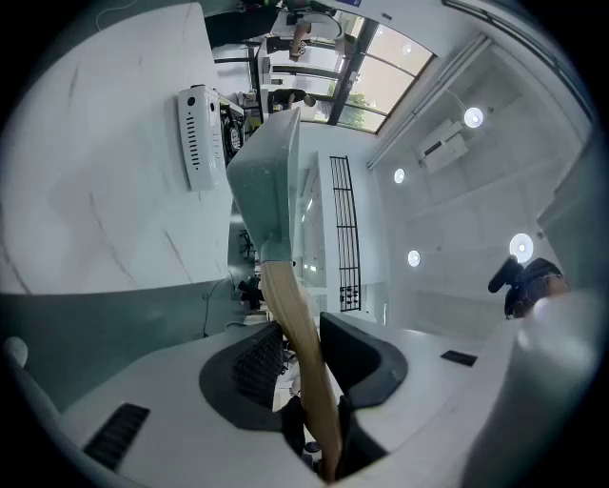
Give me the depth of the spot at pixel <396, 199>. (Unit: cm)
458 cm.
Camera distance of the spot at pixel <420, 292>, in cm?
373 cm.
Depth of the spot at pixel <305, 254> from the viewer, in cm?
548 cm.
Out of the spot at pixel <327, 140> and the spot at pixel <245, 319>, which is closer in?
The spot at pixel <245, 319>.
What's the range from the camera to the spot at pixel <219, 296>, in cm?
197 cm.
how far between the spot at pixel <305, 254> and the spot at pixel <245, 319>
(Unit: cm)
315 cm.
